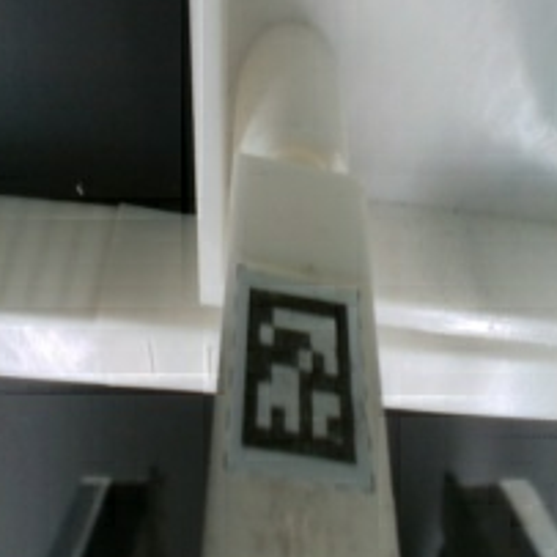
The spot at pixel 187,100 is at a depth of 13.8 cm.
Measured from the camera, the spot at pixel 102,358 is 14.7 cm away.
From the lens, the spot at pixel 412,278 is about 14.6 cm away.
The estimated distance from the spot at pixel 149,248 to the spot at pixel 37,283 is 3.7 cm.
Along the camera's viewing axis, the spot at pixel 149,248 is 15.2 cm out.
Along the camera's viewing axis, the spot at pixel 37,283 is 14.4 cm out.
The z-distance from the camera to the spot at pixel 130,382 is 15.3 cm.
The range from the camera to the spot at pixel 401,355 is 14.5 cm.
